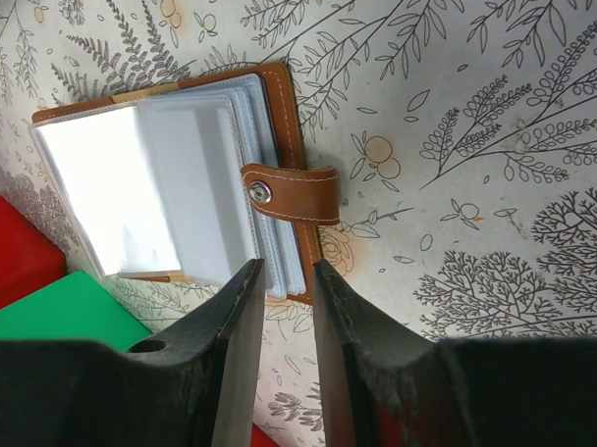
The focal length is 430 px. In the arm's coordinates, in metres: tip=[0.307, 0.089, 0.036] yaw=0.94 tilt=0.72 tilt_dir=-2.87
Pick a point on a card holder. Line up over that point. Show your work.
Card holder: at (301, 204)
Where the gripper would land: (335, 230)
Gap right in the picture ≈ -0.004 m
Gap up in the picture ≈ 0.018 m
Picture right, in the arm's axes = (cos(yaw), sin(yaw)) = (cos(0.94), sin(0.94)) = (0.590, 0.808)
Picture up, in the arm's axes = (-sin(yaw), cos(yaw)) = (-0.808, 0.590)
Move = gap right × picture right + gap up × picture up = -0.004 × (0.590, 0.808) + 0.018 × (-0.808, 0.590) = (-0.017, 0.007) m
Goal = tip + move = (0.307, 0.089) + (-0.017, 0.007) = (0.290, 0.096) m
Distance to move = √((-0.017)² + 0.007²) = 0.018 m
Already lined up (within 0.02 m)? 0.018 < 0.02, so yes
